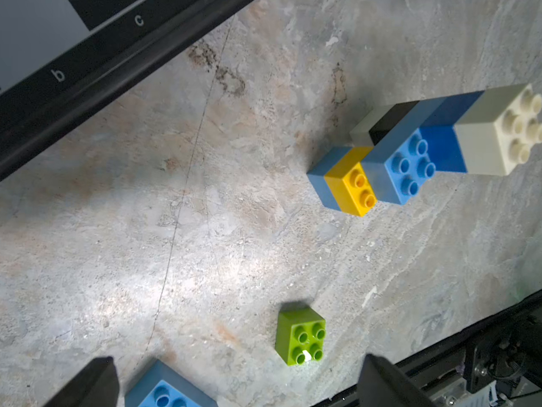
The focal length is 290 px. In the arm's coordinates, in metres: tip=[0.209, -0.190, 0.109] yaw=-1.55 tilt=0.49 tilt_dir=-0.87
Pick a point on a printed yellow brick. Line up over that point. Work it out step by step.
Printed yellow brick: at (347, 181)
Where the gripper would land: (178, 264)
Offset right in the picture ≈ 0.103 m
Offset up in the picture ≈ 0.051 m
Picture right, in the arm's axes = (cos(yaw), sin(yaw)) = (cos(-1.55), sin(-1.55)) = (0.021, -1.000)
Picture up, in the arm's axes = (-sin(yaw), cos(yaw)) = (1.000, 0.021)
Move = offset right · picture right + offset up · picture up = 0.103 · (0.021, -1.000) + 0.051 · (1.000, 0.021) = (0.053, -0.102) m
New position = tip + move = (0.209, -0.190) + (0.053, -0.102) = (0.262, -0.292) m
Length of the move = √(0.053² + (-0.102)²) = 0.115 m
Lined up before the move (within 0.02 m)? 0.115 ≥ 0.02, so no
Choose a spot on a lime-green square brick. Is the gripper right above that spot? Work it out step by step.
Lime-green square brick: at (302, 326)
Where the gripper would land: (178, 264)
Offset right in the picture ≈ 0.087 m
Offset up in the picture ≈ -0.052 m
Picture right, in the arm's axes = (cos(yaw), sin(yaw)) = (cos(-1.55), sin(-1.55)) = (0.021, -1.000)
Picture up, in the arm's axes = (-sin(yaw), cos(yaw)) = (1.000, 0.021)
Move = offset right · picture right + offset up · picture up = 0.087 · (0.021, -1.000) + (-0.052) · (1.000, 0.021) = (-0.050, -0.088) m
New position = tip + move = (0.209, -0.190) + (-0.050, -0.088) = (0.159, -0.278) m
Length of the move = √((-0.050)² + (-0.088)²) = 0.101 m
Lined up (within 0.02 m)? 0.101 ≥ 0.02, so no
